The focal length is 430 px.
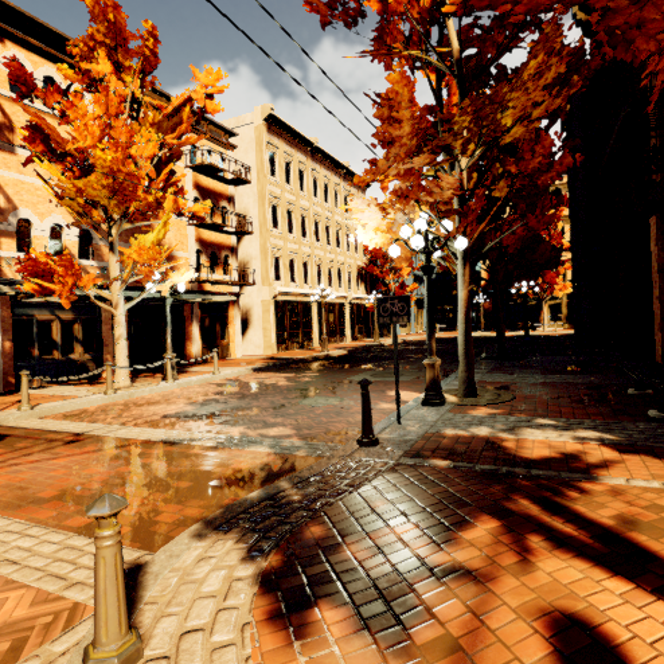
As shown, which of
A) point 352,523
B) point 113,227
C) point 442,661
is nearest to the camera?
point 442,661

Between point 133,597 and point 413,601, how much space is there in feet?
5.96

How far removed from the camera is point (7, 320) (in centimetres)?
1372

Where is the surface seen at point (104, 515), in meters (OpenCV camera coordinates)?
(-1.16, 0.94, 2.30)

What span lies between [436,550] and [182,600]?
1750mm

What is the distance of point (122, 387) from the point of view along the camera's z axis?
41.7ft

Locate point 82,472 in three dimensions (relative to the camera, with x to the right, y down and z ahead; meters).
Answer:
(-3.17, 1.78, 5.75)

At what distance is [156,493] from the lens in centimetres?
484

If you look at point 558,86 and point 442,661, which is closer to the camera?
point 442,661

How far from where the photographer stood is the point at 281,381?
13636mm

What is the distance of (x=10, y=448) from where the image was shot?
7.22 m

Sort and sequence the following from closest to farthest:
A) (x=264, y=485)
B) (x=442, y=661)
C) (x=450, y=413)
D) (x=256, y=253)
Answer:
(x=442, y=661) → (x=264, y=485) → (x=450, y=413) → (x=256, y=253)

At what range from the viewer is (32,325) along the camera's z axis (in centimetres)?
1451

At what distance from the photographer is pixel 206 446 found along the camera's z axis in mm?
6590

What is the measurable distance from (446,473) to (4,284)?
14651 mm

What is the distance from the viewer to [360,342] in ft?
107

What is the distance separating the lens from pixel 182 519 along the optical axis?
416 cm

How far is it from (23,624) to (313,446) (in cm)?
379

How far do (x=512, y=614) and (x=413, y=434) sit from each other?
12.0 feet

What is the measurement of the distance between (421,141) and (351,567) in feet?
20.0

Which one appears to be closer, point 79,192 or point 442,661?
point 442,661

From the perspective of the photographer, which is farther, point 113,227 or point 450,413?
point 113,227

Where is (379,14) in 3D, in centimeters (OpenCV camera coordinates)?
(90, -585, 769)
